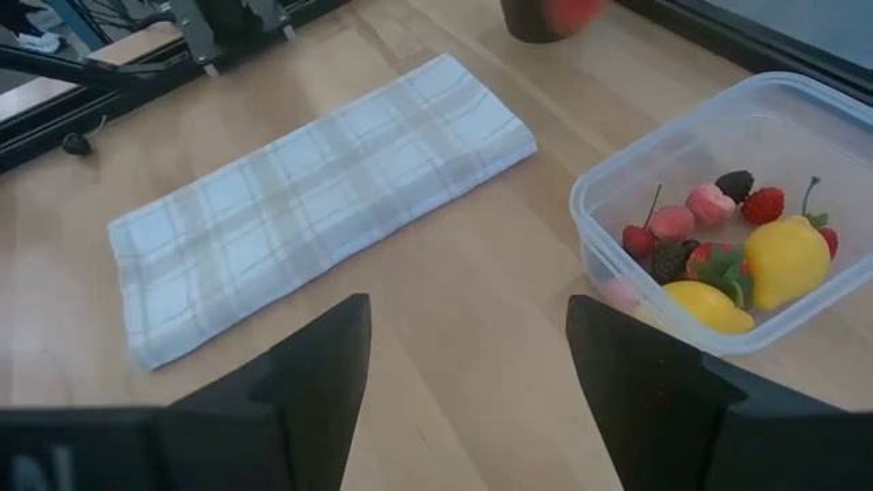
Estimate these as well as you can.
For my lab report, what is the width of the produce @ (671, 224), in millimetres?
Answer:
29 mm
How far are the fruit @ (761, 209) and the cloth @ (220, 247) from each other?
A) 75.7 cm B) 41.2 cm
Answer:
B)
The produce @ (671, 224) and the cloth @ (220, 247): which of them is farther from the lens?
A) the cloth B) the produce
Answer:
A)
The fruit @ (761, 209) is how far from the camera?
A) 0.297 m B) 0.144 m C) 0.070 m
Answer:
A)
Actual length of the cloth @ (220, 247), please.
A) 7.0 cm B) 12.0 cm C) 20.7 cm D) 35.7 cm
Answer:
D)
